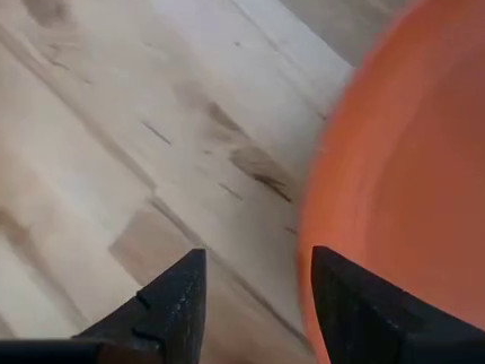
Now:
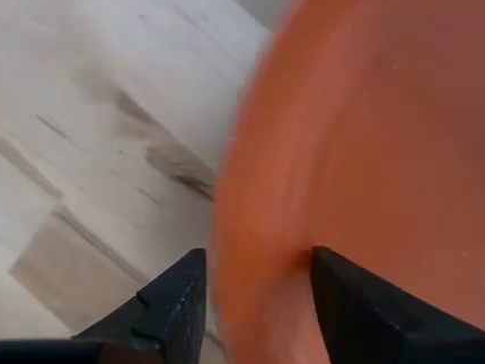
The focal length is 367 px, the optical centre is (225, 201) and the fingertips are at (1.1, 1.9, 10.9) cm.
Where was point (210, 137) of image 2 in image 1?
[285, 144]
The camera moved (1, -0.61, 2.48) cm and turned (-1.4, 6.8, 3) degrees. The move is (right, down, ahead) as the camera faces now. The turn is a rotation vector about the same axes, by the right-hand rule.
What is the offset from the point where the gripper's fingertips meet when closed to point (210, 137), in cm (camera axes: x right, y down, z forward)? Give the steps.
Match in image 1: (285, 144)
Lens distortion: small
Corrected for the turn = (285, 144) rotated by (1.4, -6.8, -3) degrees = (238, 134)
Shift in x = 238 - 210 = 28 px
Pixels from centre = 238 - 225 = 13 px
Depth = (focal length × move right - pixels from centre × move ahead) / shift = (367 × 1 - 13 × 2.48) / 28 = (367 - 32.24) / 28 = 334.76 / 28 = 12.0 cm
Right of the camera = (x - centre x) × depth / focal length = (210 - 225) × 12.0 / 367 = -0.5 cm
Down from the camera = (y - centre y) × depth / focal length = (137 - 201) × 12.0 / 367 = -2.1 cm
Offset = (right, down, depth) - fingertips = (-0.5, -2.1, 12.0) - (1.1, 1.9, 10.9) = (-1.6, -4.0, 1.1) cm
Between the fingers? no
